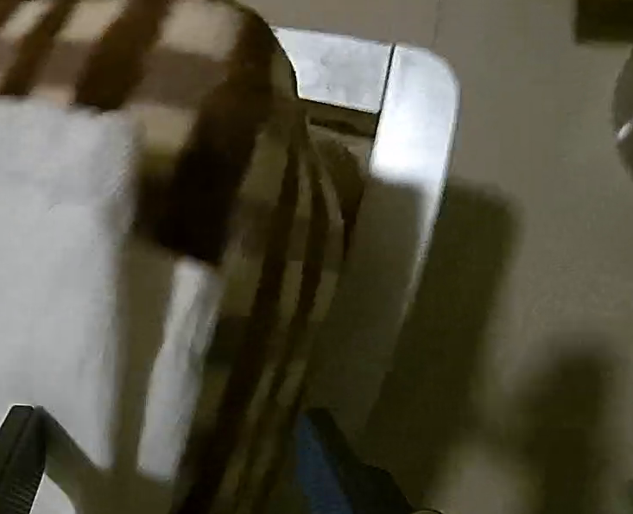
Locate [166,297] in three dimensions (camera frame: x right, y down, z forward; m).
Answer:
(-0.033, 0.009, 0.114)

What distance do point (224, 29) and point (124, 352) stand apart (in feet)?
0.272

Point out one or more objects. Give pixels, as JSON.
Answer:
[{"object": "brown checked blanket", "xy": [15, 39]}]

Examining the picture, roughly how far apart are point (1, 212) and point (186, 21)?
0.067 metres

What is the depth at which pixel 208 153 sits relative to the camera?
0.122m

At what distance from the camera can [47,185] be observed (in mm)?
105

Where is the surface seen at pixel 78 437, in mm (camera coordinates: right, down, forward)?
(-52, 41, 107)

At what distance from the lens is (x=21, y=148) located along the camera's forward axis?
0.105m

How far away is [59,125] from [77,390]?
0.193ft

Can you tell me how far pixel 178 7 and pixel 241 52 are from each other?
0.073 feet

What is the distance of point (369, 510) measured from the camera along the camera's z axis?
3.22 inches

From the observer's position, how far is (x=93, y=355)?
10.5 centimetres

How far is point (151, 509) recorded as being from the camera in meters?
0.116

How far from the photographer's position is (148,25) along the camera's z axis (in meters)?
0.126

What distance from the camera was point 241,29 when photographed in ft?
0.419
